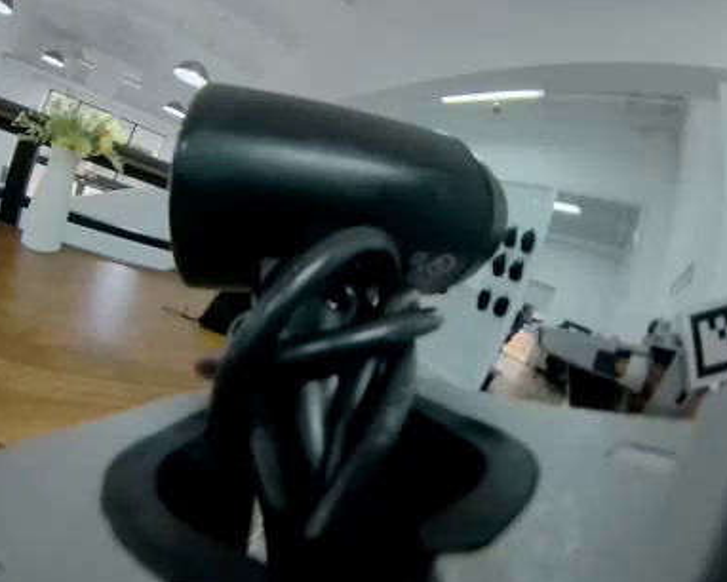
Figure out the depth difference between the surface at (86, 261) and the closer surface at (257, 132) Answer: The gap is 421 mm.
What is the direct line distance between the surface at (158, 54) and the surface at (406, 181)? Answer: Just about 6453 mm.
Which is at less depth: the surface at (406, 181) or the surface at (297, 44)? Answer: The surface at (406, 181) is nearer.
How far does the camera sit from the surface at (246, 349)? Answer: I'd estimate 72 mm.
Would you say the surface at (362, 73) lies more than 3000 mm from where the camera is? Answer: No
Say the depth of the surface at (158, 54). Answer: I'd estimate 3281 mm.
